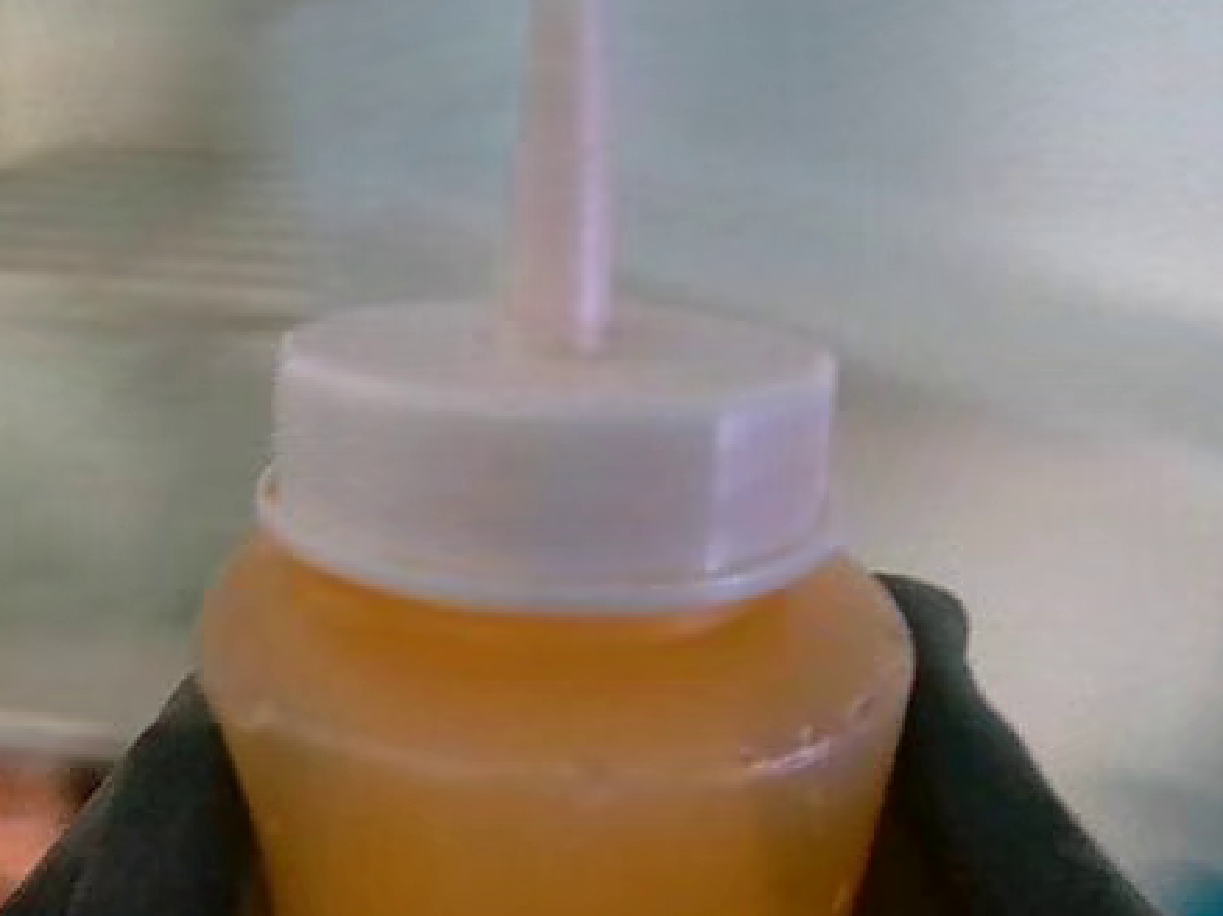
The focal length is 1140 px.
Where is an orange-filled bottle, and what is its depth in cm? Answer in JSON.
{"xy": [557, 677], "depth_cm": 6.1}
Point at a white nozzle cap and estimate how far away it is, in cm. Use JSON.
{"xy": [548, 451], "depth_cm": 5.6}
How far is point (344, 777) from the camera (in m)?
0.061
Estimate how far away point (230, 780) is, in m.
0.068
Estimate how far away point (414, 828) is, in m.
0.061
